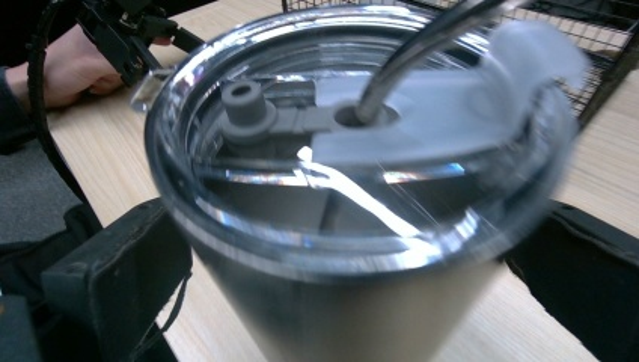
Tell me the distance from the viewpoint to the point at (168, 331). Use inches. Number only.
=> 7.8
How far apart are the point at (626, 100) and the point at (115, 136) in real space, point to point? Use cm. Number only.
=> 51.5
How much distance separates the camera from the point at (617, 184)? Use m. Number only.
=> 0.253
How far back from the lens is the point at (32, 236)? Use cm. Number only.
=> 108.7
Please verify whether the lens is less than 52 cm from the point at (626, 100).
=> Yes.
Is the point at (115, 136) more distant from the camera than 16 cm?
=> Yes.
